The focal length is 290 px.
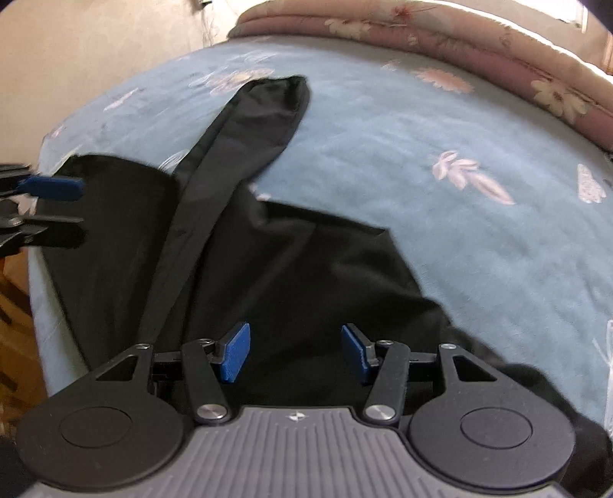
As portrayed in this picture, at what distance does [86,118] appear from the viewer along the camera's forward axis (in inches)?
25.29

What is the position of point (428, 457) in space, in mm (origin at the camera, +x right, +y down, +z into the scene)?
(25, 37, 43)

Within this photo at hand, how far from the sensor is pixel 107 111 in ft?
2.01

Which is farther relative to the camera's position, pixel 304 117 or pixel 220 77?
pixel 220 77

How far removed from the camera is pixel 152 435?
4.7 centimetres

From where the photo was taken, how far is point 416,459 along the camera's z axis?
43 mm

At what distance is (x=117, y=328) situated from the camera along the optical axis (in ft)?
0.70

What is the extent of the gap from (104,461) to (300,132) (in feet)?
1.32

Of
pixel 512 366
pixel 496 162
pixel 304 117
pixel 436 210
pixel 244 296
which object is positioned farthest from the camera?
pixel 304 117

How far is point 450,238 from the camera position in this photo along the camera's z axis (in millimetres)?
243

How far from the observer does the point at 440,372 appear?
0.07 metres

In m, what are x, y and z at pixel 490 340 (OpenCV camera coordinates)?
(0.148, 0.058, 0.183)

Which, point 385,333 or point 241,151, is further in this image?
point 241,151

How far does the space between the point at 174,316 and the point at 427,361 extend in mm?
183

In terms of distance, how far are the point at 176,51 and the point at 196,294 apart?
179.0cm

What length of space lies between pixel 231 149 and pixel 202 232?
0.493 ft

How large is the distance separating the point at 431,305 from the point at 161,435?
7.00 inches

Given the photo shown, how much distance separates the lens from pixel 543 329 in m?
0.18

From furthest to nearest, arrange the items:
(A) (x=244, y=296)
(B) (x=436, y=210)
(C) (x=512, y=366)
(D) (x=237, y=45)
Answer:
(D) (x=237, y=45)
(B) (x=436, y=210)
(A) (x=244, y=296)
(C) (x=512, y=366)

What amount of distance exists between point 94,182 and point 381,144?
0.44m

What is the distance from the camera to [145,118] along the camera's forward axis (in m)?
0.50

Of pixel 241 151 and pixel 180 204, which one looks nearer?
pixel 180 204

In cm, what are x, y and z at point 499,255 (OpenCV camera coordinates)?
(18.9, -1.0, 22.5)
